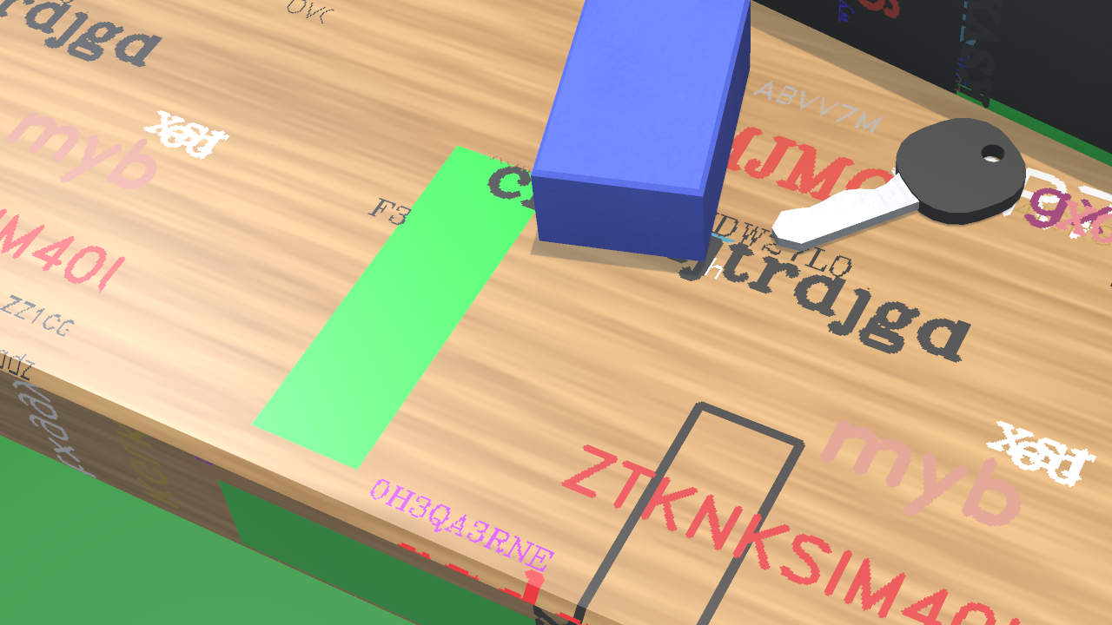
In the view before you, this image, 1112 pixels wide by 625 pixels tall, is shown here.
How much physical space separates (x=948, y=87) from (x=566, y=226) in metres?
0.075

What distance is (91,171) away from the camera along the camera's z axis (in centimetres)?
35.6

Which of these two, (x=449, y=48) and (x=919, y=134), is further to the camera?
(x=449, y=48)

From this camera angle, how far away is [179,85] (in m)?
0.368

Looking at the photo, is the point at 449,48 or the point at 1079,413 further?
the point at 449,48

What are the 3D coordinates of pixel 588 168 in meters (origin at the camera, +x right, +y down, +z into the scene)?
(0.005, -0.023, 0.323)

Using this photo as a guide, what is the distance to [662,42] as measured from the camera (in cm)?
33.9

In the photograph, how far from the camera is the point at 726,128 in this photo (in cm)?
33.6

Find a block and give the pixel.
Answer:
(644, 126)

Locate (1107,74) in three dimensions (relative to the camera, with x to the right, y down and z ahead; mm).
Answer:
(90, -39, 323)

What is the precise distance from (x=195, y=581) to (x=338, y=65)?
799 mm

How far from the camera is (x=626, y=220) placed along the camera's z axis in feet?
1.074

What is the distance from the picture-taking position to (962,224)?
13.11 inches

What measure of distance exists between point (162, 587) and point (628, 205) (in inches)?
33.51

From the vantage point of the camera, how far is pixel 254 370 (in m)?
0.326

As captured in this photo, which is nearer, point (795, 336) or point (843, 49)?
point (795, 336)

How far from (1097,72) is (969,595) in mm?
92

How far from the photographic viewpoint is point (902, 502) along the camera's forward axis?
301mm
